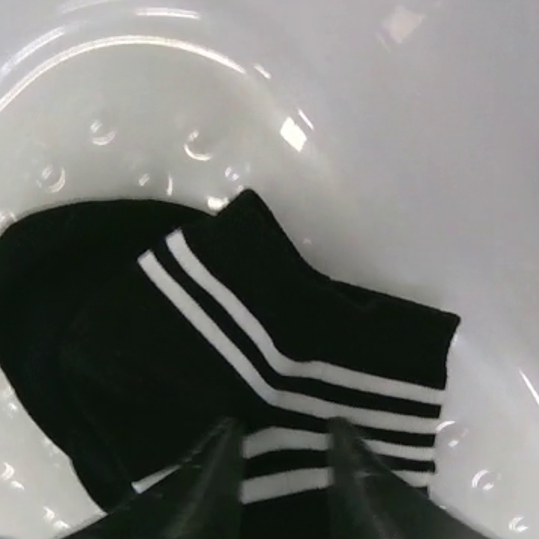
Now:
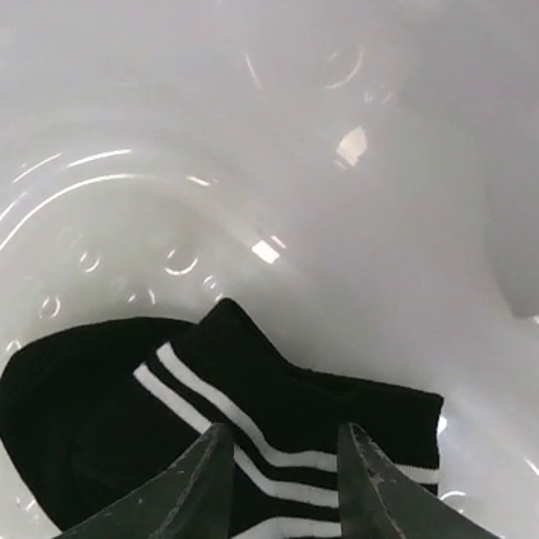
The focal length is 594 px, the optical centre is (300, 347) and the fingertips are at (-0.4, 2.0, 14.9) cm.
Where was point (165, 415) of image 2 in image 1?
[169, 311]
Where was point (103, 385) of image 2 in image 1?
[103, 269]
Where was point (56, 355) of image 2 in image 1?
[54, 233]
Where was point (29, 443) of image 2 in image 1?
[13, 326]
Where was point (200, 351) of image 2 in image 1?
[214, 245]
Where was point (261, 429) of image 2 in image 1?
[271, 335]
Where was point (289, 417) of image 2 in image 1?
[301, 324]
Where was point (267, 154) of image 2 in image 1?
[314, 33]
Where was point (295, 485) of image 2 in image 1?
[299, 396]
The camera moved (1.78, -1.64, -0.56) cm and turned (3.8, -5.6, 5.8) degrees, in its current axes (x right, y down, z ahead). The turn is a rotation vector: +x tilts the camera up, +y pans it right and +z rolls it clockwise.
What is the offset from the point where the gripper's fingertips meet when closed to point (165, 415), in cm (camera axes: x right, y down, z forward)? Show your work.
In image 1: (169, 311)
Lens distortion: small
Without the rotation = (169, 311) rotated by (-3.8, 5.6, -5.8) degrees = (228, 361)
Disparity in x = 228 - 165 = 63 px
Pixels from centre = 228 - 300 = -72 px
Depth = (focal length × move right - pixels from centre × move ahead) / disparity = (594 × 1.78 - (-72) × (-0.56)) / 63 = (1057.32 - 40.32) / 63 = 1017 / 63 = 16.1 cm
Right of the camera = (x - centre x) × depth / focal length = (165 - 300) × 16.1 / 594 = -3.7 cm
Down from the camera = (y - centre y) × depth / focal length = (415 - 347) × 16.1 / 594 = 1.8 cm
Offset = (right, down, depth) - fingertips = (-3.7, 1.8, 16.1) - (-0.4, 2.0, 14.9) = (-3.3, -0.2, 1.2) cm
Would closing now pinch that exact spot? maybe
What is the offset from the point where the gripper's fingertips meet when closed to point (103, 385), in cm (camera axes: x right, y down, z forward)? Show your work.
In image 1: (103, 269)
Lens distortion: small
Without the rotation = (103, 269) rotated by (-3.8, 5.6, -5.8) degrees = (162, 327)
Disparity in x = 162 - 103 = 59 px
Pixels from centre = 162 - 300 = -138 px
Depth = (focal length × move right - pixels from centre × move ahead) / disparity = (594 × 1.78 - (-138) × (-0.56)) / 59 = (1057.32 - 77.28) / 59 = 980.04 / 59 = 16.6 cm
Right of the camera = (x - centre x) × depth / focal length = (103 - 300) × 16.6 / 594 = -5.5 cm
Down from the camera = (y - centre y) × depth / focal length = (385 - 347) × 16.6 / 594 = 1.1 cm
Offset = (right, down, depth) - fingertips = (-5.5, 1.1, 16.6) - (-0.4, 2.0, 14.9) = (-5.1, -0.9, 1.7) cm
Would closing now pinch that exact spot? no
